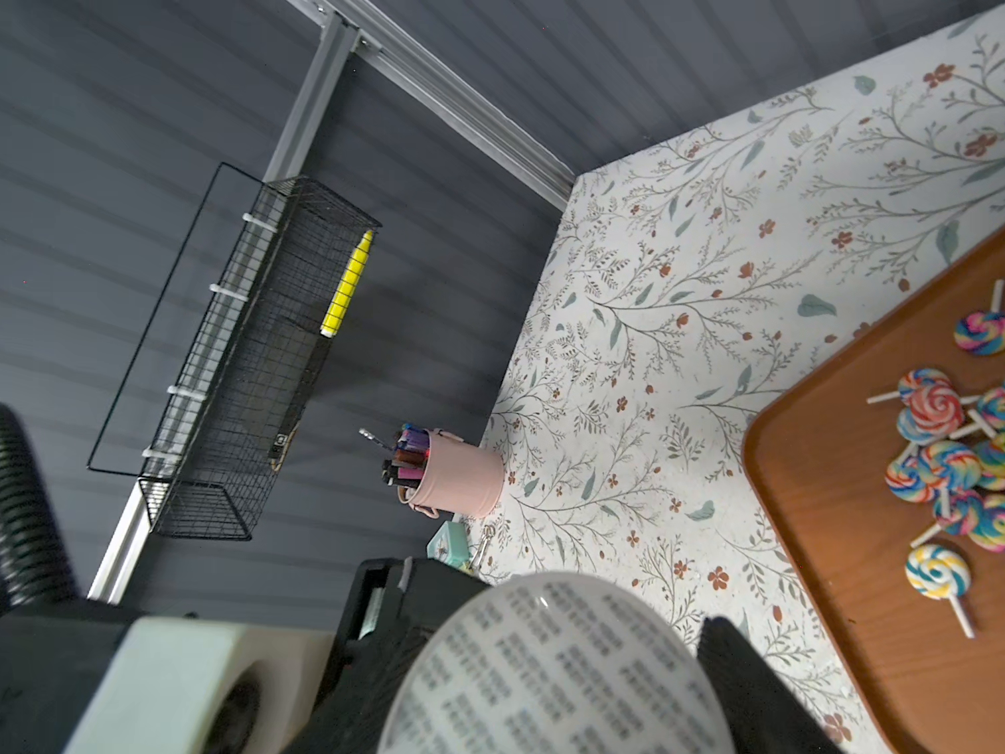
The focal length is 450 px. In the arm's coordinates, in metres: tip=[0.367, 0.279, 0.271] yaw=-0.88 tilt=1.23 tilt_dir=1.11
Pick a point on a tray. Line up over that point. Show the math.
Tray: at (982, 689)
Spot straight below the gripper: (568, 645)
Error right in the image: about 0.022 m
Error up in the image: about -0.002 m
Image right, in the arm's axes = (cos(yaw), sin(yaw)) = (cos(-0.88), sin(-0.88)) = (0.637, -0.771)
Image up, in the arm's axes = (-sin(yaw), cos(yaw)) = (0.771, 0.637)
Move = error right * image right + error up * image up = 0.022 * (0.637, -0.771) + (-0.002) * (0.771, 0.637) = (0.012, -0.018) m
Target = tip + move = (0.367, 0.279) + (0.012, -0.018) = (0.379, 0.261) m
Distance to move = sqrt(0.012^2 + (-0.018)^2) = 0.022 m
Lined up to begin with (within 0.02 m)? 0.022 >= 0.02, so no
